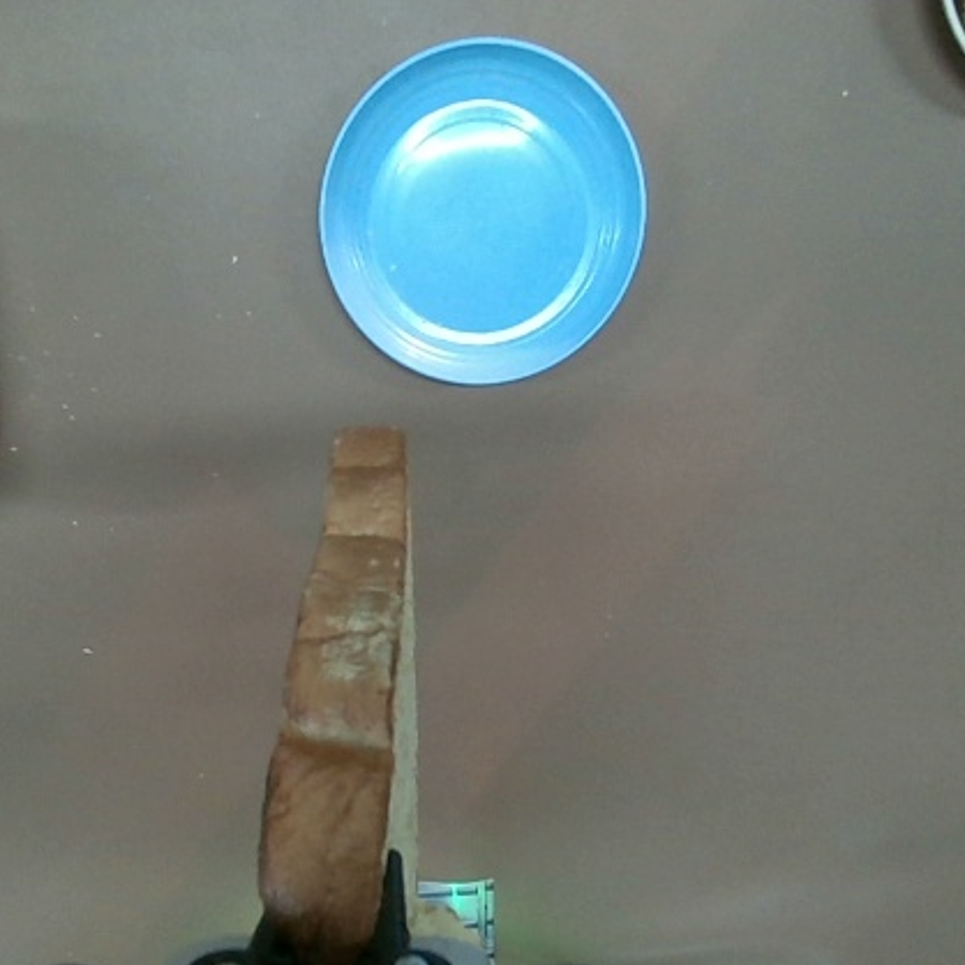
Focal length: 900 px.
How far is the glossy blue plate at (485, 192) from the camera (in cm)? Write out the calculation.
Physical size ≈ 19.7 cm
Opposite edges: (322, 212), (645, 212)
Apparent size = 645 - 322 = 323 px
Depth = focal length × physical size / apparent size = 900 × 19.7 / 323 = 54.9 cm
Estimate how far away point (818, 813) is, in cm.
74.9
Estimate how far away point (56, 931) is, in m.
0.762
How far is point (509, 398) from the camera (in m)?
0.607
